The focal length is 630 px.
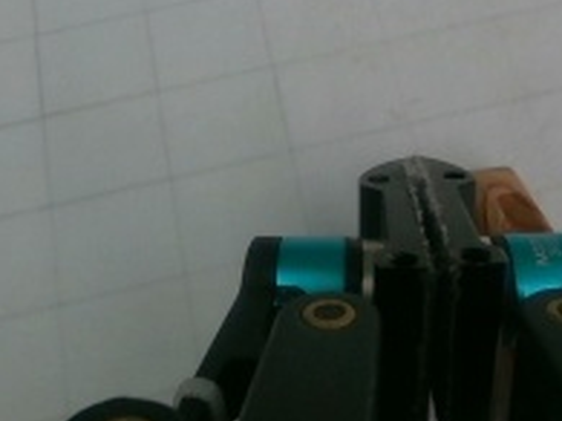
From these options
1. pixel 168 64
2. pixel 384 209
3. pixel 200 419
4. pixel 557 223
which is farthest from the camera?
pixel 168 64

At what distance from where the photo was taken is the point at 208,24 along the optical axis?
0.134 meters

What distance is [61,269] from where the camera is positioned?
0.121 metres

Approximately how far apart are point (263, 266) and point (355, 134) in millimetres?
49

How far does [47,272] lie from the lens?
0.397ft

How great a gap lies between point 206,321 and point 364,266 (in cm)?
4.4

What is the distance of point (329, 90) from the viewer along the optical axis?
0.126 meters

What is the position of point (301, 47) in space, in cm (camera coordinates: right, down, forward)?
(0.4, -3.4, 13.0)

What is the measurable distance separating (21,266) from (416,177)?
76 mm

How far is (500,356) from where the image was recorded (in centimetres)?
7.5

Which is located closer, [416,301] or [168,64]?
[416,301]

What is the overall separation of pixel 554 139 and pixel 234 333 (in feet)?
0.252

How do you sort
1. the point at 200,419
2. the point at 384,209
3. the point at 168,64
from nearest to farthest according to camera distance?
the point at 200,419, the point at 384,209, the point at 168,64

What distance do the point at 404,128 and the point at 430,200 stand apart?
0.039m

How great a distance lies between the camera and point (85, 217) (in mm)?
124

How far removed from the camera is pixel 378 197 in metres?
0.090

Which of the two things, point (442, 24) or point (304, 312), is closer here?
point (304, 312)

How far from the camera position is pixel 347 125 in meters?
0.123

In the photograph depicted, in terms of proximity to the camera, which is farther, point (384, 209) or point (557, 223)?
point (557, 223)

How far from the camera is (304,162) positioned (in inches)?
4.79

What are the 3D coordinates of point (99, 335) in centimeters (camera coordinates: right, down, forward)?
(-3.2, 2.2, 11.6)

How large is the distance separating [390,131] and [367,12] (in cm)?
2.8

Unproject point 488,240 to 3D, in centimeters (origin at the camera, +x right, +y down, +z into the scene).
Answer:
(2.7, 0.4, 8.0)
